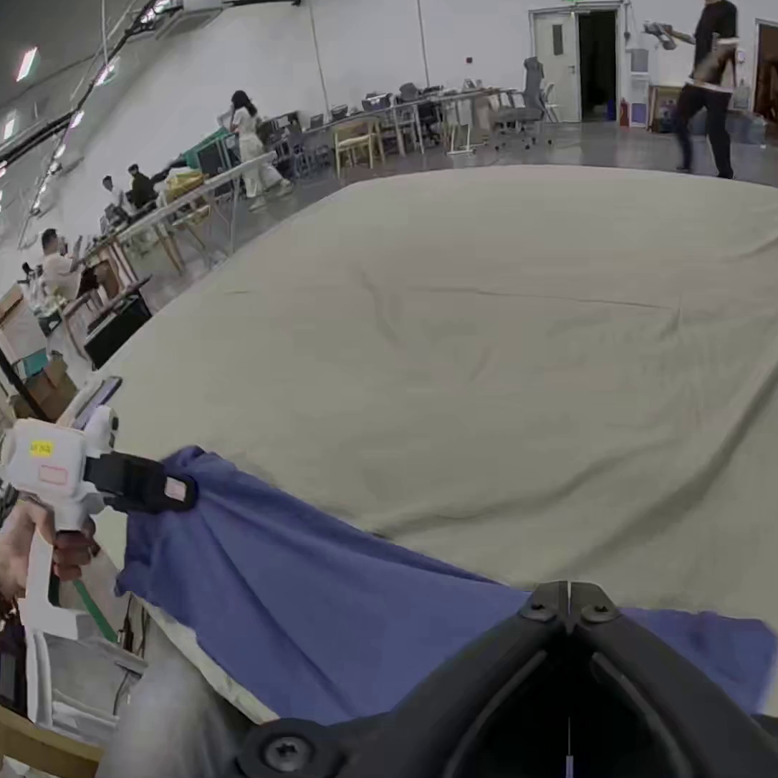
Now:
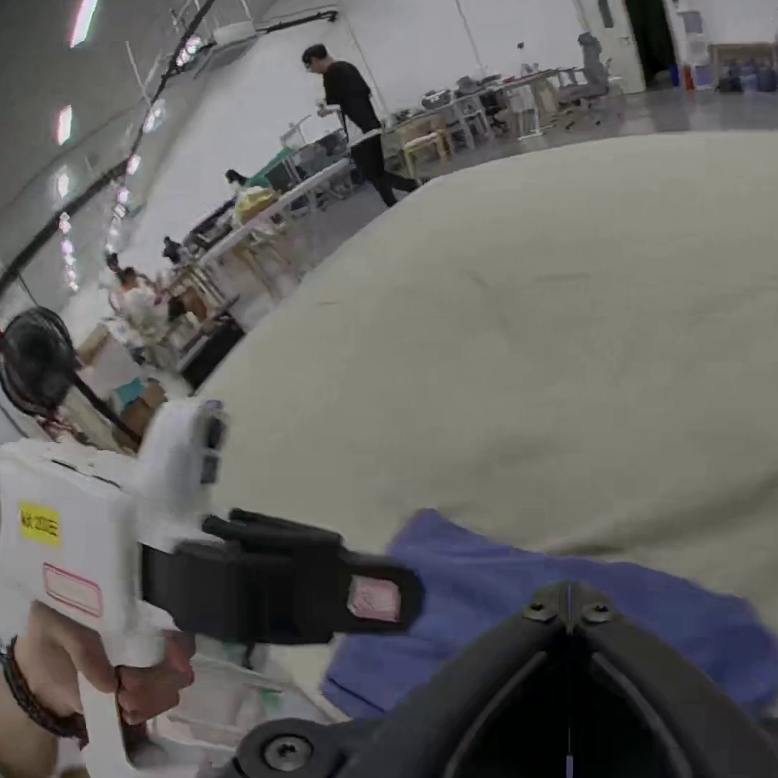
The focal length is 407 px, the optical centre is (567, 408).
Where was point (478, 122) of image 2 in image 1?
[413, 130]
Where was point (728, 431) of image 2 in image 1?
[562, 430]
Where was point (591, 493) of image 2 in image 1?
[436, 475]
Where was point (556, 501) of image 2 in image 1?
[407, 480]
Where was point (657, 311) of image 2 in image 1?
[522, 326]
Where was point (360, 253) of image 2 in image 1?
[273, 248]
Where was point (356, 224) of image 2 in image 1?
[276, 217]
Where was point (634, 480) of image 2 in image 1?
[474, 466]
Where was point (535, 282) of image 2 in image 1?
[422, 292]
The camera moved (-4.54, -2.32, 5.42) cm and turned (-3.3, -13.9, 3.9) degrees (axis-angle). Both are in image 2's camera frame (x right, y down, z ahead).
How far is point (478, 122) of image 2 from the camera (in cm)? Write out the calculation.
Match in image 1: (413, 130)
Lens distortion: too large to triangulate
Depth by eye ≈ 450.6 cm
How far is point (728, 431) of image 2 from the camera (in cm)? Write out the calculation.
Match in image 1: (562, 430)
Lens distortion: too large to triangulate
Depth by eye ≈ 32.3 cm
